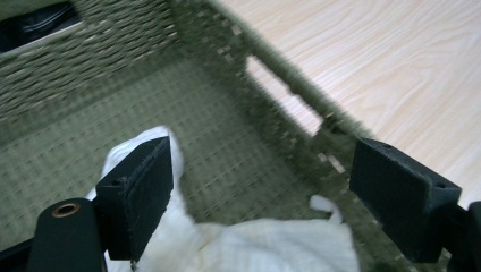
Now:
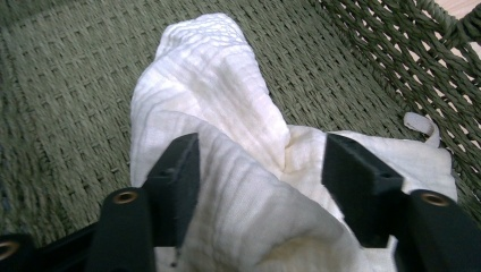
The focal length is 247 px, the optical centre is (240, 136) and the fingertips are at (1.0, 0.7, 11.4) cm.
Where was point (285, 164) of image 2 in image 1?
[200, 264]
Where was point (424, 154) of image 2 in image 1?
[329, 231]
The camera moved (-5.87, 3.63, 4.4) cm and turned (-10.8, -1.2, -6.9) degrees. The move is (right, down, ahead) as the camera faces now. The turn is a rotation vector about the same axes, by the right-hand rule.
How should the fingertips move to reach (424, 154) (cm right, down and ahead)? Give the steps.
Same point in image 1: (329, 231)
Lens distortion: small
Corrected for the turn = (329, 231) rotated by (10.8, 1.2, 6.9) degrees = (321, 191)
Shift in x = 321 - 424 = -103 px
Pixels from centre = 321 - 240 = 81 px
Depth = (focal length * move right - pixels from centre * move ahead) / shift = (247 * (-5.87) - 81 * 4.4) / (-103) = (-1449.89 - 356.4) / (-103) = -1806.29 / (-103) = 17.5 cm
Right of the camera: about 13.2 cm
Down from the camera: about 1.3 cm
Offset = (right, down, depth) - fingertips = (13.2, 1.3, 17.5) - (1.0, 0.7, 11.4) = (12.2, 0.6, 6.1) cm
Would the fingertips close on that exact spot? no
